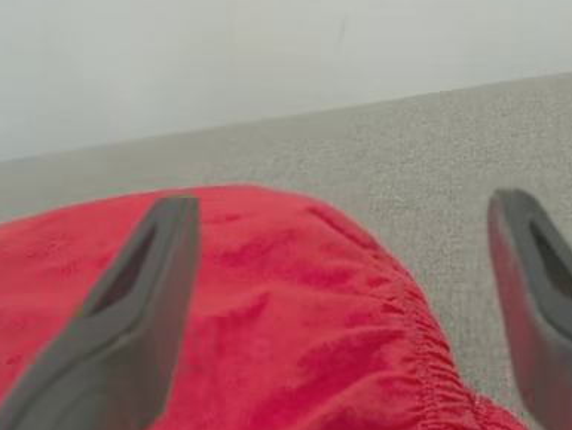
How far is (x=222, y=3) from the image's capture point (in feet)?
2.105

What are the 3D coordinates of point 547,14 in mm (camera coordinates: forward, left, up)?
(578, -219, 168)

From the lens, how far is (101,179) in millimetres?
470

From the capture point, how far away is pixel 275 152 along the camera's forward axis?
17.25 inches

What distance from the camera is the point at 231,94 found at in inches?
27.00

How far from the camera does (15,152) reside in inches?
30.65

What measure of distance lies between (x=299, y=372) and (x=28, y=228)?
0.373 ft

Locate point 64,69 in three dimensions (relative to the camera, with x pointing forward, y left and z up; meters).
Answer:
(0.714, 0.208, 0.139)

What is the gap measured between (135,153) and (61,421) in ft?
1.446

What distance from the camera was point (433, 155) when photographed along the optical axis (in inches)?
14.88

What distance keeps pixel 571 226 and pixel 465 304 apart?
0.061m

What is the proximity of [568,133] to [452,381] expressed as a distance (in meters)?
0.213

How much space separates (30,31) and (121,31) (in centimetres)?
9.0

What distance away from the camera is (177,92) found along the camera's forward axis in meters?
0.699

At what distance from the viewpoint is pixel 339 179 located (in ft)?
1.255

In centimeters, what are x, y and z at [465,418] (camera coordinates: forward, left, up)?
(18.3, -4.7, -5.2)

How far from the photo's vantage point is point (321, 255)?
22.1 centimetres
